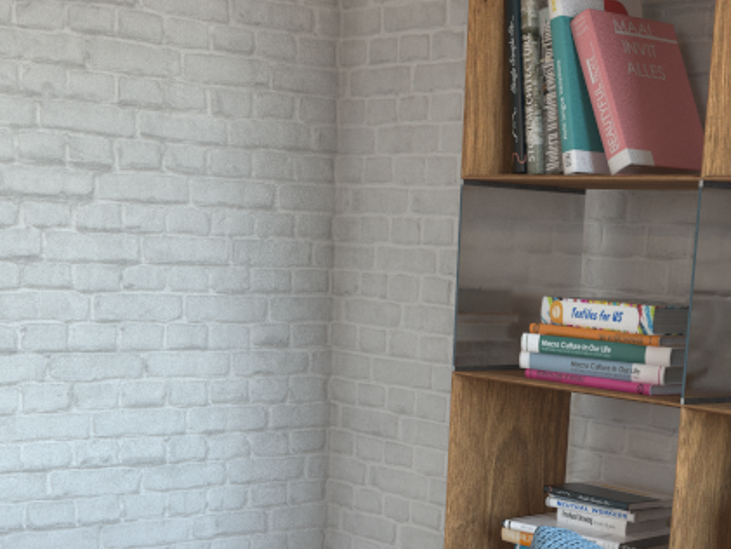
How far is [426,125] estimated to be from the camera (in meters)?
4.07

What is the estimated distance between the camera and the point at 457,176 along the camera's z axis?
13.0ft

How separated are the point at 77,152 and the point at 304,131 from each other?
0.67m

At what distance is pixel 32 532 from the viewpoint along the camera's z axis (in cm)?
383

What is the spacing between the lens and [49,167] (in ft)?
12.6

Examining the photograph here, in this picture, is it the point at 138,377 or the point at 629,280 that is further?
the point at 138,377

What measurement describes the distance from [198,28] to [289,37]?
0.27 meters

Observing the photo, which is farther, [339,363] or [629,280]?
[339,363]

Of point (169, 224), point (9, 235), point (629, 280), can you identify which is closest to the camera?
point (629, 280)

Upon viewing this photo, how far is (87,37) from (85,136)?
0.22 metres

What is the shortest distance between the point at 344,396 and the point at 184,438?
495mm

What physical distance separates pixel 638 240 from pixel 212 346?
49.0 inches

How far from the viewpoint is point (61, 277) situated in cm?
387

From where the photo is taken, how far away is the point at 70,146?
388 cm

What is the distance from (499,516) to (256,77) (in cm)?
142

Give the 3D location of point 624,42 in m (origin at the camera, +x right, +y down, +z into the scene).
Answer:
(0.52, -0.45, 3.20)

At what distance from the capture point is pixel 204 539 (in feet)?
13.6

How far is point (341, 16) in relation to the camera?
4.36 meters

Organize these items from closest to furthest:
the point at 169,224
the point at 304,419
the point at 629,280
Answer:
the point at 629,280, the point at 169,224, the point at 304,419

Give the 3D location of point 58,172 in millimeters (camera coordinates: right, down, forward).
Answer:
(-736, -228, 3867)

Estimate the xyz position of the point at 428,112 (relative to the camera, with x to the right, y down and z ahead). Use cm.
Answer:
(16, -40, 406)

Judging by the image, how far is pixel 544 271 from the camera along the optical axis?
3467 millimetres

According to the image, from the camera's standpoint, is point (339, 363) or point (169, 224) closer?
point (169, 224)
